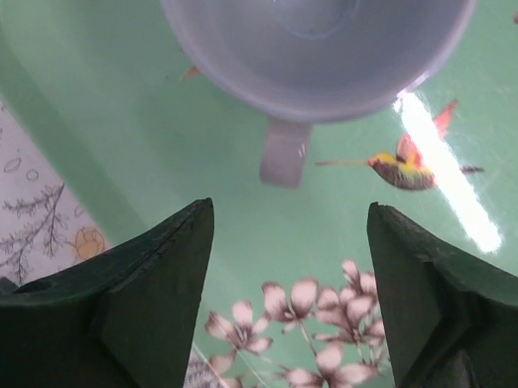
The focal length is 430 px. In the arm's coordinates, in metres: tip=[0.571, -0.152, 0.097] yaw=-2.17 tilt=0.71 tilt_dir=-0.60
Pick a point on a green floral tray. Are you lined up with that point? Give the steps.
Green floral tray: pixel (171, 147)
Spot straight below the gripper: (292, 176)
Offset right in the image ~ -0.062 m
Offset up in the image ~ 0.015 m
Image right, in the arm's axes = (cos(yaw), sin(yaw)) = (cos(-2.17), sin(-2.17)) = (-0.564, -0.826)
Image up, in the arm's axes = (-sin(yaw), cos(yaw)) = (0.826, -0.564)
Move = offset right * image right + offset up * image up = -0.062 * (-0.564, -0.826) + 0.015 * (0.826, -0.564) = (0.047, 0.043) m
Target = tip + move = (0.571, -0.152) + (0.047, 0.043) = (0.618, -0.109) m
Distance to move = sqrt(0.047**2 + 0.043**2) = 0.064 m
Lined up (within 0.02 m)? 0.064 >= 0.02, so no
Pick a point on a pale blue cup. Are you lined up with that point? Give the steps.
Pale blue cup: pixel (310, 8)
Spot straight below the gripper: (292, 176)
Offset right in the image ~ 0.010 m
Offset up in the image ~ 0.082 m
Image right, in the arm's axes = (cos(yaw), sin(yaw)) = (cos(-2.17), sin(-2.17)) = (-0.564, -0.826)
Image up, in the arm's axes = (-sin(yaw), cos(yaw)) = (0.826, -0.564)
Move = offset right * image right + offset up * image up = 0.010 * (-0.564, -0.826) + 0.082 * (0.826, -0.564) = (0.062, -0.055) m
Target = tip + move = (0.571, -0.152) + (0.062, -0.055) = (0.633, -0.207) m
Distance to move = sqrt(0.062**2 + (-0.055)**2) = 0.083 m
Lined up (within 0.02 m)? 0.083 >= 0.02, so no
